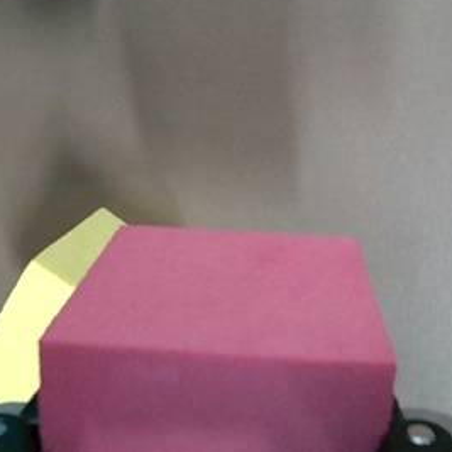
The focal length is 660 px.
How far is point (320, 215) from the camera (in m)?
0.27
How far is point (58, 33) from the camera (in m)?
0.28
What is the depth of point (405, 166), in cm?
26.2
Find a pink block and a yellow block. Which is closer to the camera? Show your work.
Pink block: pixel (220, 364), depth ≈ 10.8 cm
Yellow block: pixel (2, 369), depth ≈ 23.6 cm
Compare the depths: 10.8 < 23.6
Closer to the camera: pink block
